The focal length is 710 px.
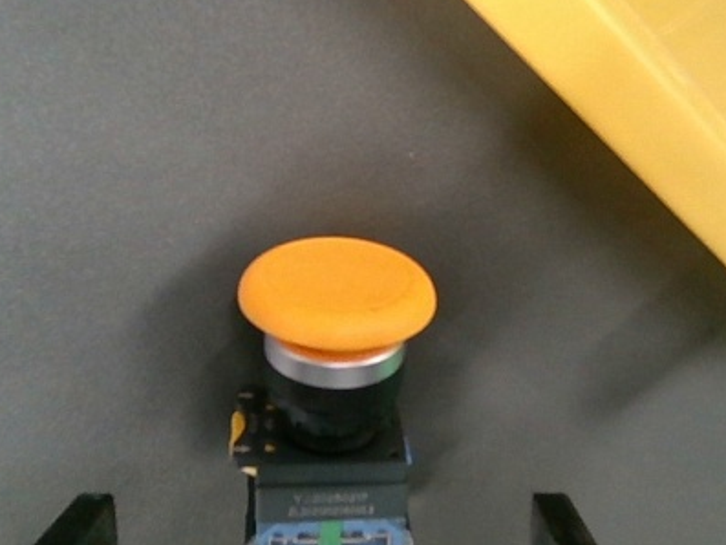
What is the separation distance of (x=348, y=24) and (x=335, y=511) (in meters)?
0.100

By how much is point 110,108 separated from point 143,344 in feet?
0.177

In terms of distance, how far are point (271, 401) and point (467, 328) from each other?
0.052 metres

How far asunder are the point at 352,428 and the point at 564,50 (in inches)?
3.22

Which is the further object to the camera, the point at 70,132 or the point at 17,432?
the point at 17,432

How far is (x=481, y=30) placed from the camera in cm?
14.4

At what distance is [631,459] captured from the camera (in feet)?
0.642

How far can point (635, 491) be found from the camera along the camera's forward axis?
20.1 cm

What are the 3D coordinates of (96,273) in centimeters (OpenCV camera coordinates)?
(-5.9, 0.0, 15.4)

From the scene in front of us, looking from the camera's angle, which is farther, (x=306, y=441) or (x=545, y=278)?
(x=545, y=278)

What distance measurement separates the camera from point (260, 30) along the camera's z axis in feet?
0.454

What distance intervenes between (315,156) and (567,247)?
6.3 cm

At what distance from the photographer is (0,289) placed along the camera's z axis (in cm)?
15.3

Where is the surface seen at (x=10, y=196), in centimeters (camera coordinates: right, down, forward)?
(-7.3, -1.6, 14.5)

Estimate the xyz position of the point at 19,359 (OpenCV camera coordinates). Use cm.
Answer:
(-7.8, 2.0, 16.0)

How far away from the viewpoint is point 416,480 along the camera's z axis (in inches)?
7.44

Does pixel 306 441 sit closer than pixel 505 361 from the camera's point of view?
Yes

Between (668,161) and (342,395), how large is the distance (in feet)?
0.244

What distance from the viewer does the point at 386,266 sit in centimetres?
14.3

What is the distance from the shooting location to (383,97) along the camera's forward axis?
0.483 feet

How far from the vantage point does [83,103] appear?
14.0cm
